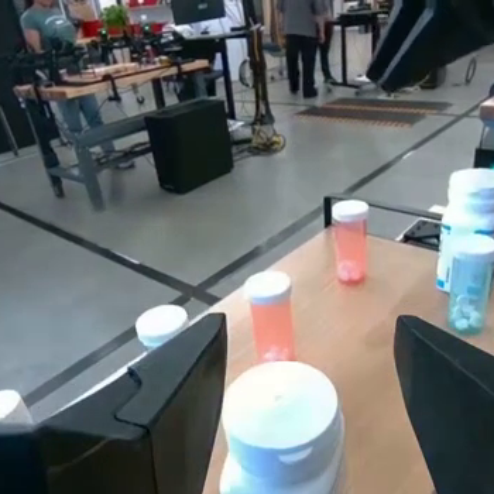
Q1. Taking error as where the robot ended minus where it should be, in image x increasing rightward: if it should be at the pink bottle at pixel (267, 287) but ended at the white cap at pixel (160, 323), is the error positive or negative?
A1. negative

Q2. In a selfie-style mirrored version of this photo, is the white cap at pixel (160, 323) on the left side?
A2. no

